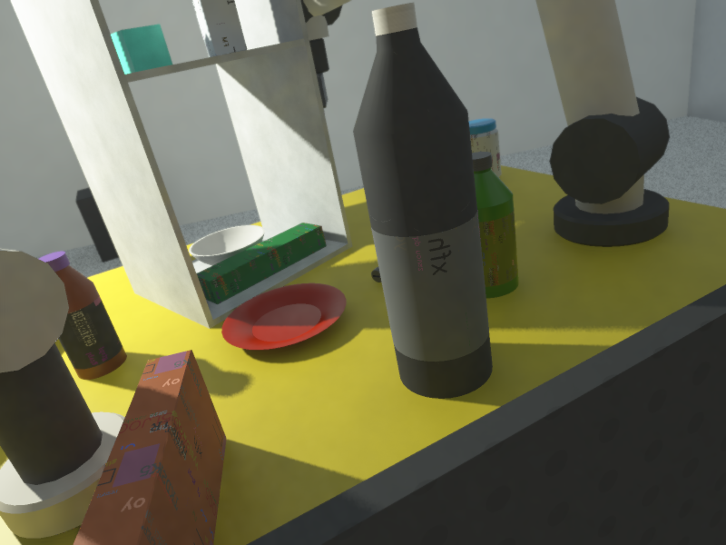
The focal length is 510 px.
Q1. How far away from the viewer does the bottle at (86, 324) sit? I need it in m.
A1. 0.571

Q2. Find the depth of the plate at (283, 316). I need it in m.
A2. 0.636

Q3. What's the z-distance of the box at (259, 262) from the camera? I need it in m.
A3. 0.727

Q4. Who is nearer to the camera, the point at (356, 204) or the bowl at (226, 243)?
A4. bowl at (226, 243)

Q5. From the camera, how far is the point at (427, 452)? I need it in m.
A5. 0.261

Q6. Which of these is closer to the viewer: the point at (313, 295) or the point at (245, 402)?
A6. point at (245, 402)

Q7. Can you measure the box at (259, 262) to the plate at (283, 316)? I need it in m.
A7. 0.124

